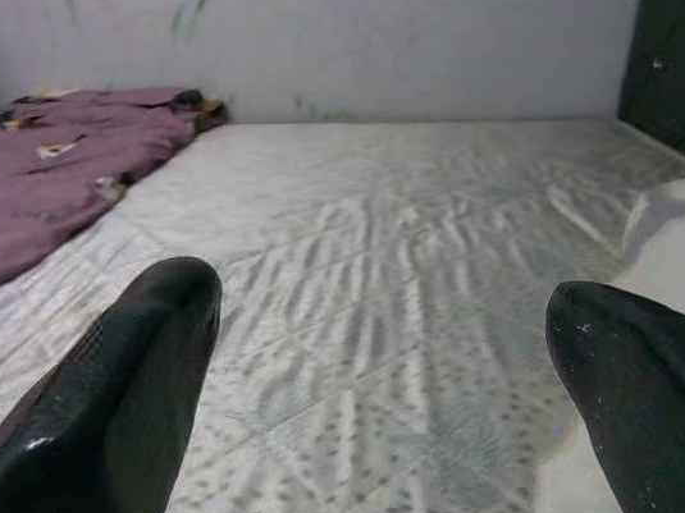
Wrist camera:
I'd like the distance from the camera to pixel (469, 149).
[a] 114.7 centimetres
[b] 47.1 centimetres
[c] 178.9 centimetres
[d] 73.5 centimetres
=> [a]
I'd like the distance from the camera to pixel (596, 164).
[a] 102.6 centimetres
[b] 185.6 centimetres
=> [a]
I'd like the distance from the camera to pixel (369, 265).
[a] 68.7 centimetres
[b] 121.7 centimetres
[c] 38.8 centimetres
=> [a]
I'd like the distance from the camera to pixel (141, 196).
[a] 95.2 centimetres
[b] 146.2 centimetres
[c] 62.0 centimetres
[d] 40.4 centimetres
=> [a]
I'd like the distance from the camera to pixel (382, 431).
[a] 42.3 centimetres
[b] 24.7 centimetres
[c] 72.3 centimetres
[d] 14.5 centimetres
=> [a]
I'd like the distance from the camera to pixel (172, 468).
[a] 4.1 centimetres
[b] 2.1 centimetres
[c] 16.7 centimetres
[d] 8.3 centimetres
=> [d]
